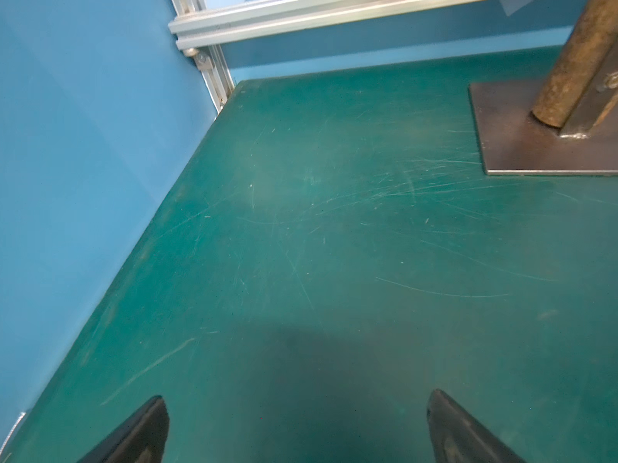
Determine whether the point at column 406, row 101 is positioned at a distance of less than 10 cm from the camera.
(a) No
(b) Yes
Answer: (a)
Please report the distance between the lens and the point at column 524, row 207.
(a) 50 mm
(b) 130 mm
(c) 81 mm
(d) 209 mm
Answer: (d)
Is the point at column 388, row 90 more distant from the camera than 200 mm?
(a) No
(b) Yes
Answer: (b)
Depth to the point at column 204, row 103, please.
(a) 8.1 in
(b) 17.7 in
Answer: (b)
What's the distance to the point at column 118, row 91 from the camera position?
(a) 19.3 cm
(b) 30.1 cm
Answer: (b)
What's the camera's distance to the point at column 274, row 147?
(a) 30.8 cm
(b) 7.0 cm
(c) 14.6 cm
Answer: (a)
